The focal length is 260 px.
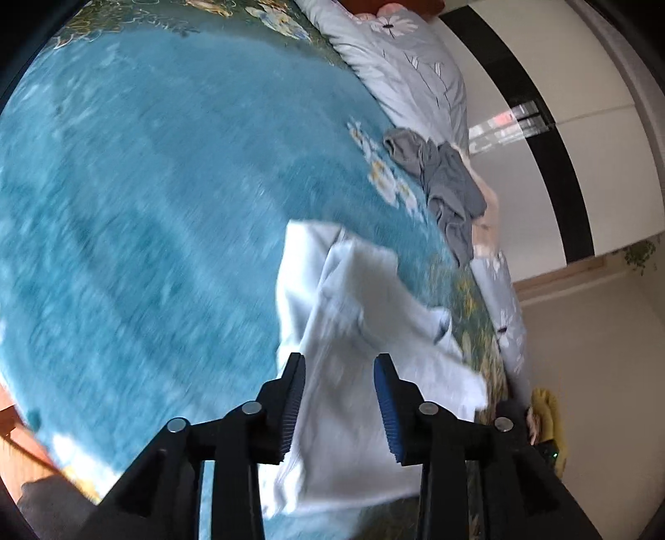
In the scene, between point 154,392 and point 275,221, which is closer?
point 154,392

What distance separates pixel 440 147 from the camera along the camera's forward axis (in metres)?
0.47

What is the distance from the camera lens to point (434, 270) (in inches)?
16.82

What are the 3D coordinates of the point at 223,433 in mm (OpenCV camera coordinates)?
(-33, 42, 62)

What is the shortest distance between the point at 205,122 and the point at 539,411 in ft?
2.51

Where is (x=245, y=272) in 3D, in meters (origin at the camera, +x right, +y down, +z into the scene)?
(-0.059, -0.013, 0.161)

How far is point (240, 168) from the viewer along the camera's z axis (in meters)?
0.18

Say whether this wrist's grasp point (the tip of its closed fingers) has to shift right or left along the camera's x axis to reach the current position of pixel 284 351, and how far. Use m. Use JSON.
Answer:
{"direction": "left", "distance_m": 0.034}

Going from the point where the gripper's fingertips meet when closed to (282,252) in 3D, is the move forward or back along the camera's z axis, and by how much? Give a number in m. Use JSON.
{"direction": "forward", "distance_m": 0.056}

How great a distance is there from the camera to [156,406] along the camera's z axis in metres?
0.10

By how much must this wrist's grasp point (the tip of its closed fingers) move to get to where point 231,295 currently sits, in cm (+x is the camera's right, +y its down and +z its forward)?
(-6.5, -3.2, 1.9)

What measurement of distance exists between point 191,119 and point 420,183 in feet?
1.57

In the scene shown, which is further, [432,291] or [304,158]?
[432,291]

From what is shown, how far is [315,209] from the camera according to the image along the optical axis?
23.0 cm

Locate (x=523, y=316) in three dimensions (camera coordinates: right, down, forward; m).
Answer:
(2.323, 0.301, 2.536)

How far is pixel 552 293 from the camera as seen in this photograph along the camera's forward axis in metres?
2.44

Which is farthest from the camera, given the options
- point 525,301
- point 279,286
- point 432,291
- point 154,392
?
point 525,301

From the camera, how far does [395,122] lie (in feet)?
1.75

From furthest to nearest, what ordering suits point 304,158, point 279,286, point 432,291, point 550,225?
point 550,225 > point 432,291 > point 304,158 > point 279,286

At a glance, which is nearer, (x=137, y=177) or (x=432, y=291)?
(x=137, y=177)

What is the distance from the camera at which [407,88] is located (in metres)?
0.54

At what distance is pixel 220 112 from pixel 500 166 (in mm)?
1768

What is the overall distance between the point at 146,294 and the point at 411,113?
0.68 meters

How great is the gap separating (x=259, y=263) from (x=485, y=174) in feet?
5.84

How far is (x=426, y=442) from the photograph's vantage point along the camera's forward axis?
65mm

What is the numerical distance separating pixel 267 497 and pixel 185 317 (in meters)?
0.12

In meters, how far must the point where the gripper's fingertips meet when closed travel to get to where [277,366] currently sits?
0.05
